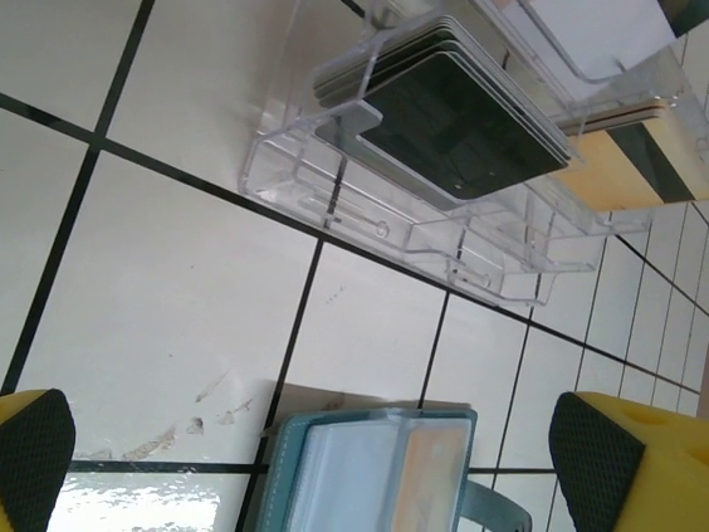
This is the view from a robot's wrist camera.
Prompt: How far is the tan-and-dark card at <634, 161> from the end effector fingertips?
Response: 0.196 m, roughly.

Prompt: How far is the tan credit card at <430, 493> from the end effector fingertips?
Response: 0.207 m, roughly.

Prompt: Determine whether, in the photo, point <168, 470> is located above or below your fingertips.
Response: Point <168, 470> appears below the fingertips in the photo.

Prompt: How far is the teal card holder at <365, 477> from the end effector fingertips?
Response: 0.151 m, roughly.

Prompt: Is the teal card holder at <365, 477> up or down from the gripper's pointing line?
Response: Go down.

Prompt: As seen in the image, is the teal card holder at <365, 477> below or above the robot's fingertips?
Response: The teal card holder at <365, 477> appears below the robot's fingertips in the image.

